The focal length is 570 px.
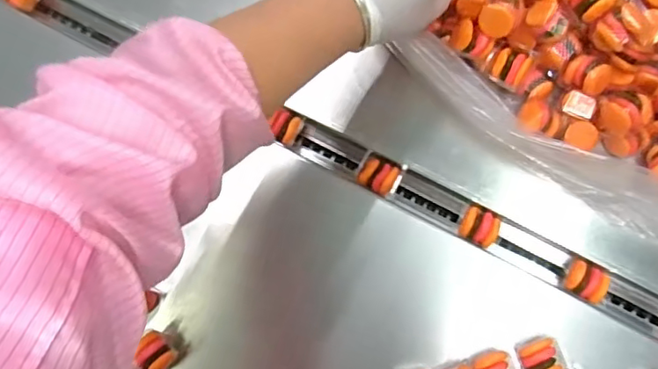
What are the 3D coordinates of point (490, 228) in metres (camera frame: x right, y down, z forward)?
(0.142, 0.038, 0.491)

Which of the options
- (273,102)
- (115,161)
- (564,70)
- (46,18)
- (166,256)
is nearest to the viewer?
(115,161)

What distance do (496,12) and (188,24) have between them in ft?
0.852

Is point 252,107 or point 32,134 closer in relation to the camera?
point 32,134

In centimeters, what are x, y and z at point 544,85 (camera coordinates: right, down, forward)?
(19.1, -8.8, 48.9)

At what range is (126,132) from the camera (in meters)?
0.305

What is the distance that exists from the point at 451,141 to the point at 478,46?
89 millimetres

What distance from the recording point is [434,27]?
0.514m

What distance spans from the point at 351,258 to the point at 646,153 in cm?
27.6

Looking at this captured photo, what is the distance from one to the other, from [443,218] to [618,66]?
0.666 ft

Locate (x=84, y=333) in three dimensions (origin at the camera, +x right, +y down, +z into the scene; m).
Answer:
(-0.102, 0.063, 0.255)

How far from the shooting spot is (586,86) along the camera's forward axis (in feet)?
1.521

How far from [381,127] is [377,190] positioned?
64 millimetres

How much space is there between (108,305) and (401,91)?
33.4 centimetres

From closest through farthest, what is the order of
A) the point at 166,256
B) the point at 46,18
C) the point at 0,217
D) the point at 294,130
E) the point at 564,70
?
the point at 0,217 → the point at 166,256 → the point at 564,70 → the point at 294,130 → the point at 46,18

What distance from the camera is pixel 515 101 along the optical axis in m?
0.504

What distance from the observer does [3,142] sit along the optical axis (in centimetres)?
27.7

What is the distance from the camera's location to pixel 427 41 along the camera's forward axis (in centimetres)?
48.8

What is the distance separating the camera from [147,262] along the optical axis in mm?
322

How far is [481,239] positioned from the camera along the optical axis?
49.4cm

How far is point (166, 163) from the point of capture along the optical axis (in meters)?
0.299

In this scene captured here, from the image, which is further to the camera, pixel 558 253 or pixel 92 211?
pixel 558 253

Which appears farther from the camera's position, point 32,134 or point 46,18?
point 46,18
